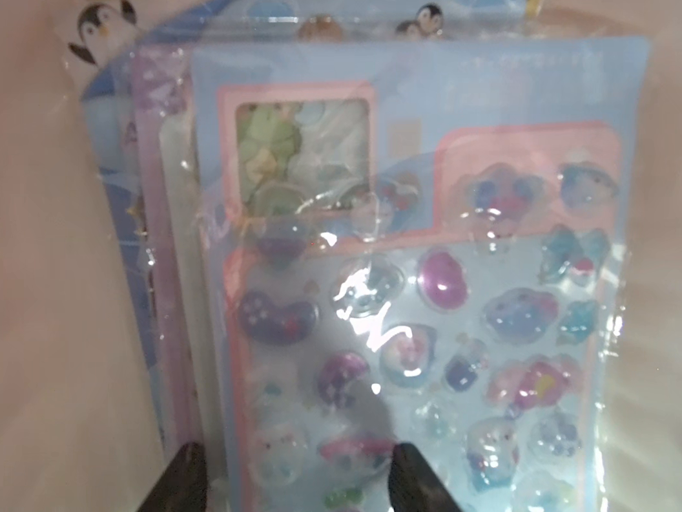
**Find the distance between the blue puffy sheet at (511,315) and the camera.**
It's 11.6 cm away.

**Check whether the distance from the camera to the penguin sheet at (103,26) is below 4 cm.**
no

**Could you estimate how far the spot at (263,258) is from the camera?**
Close to 9.4 cm.

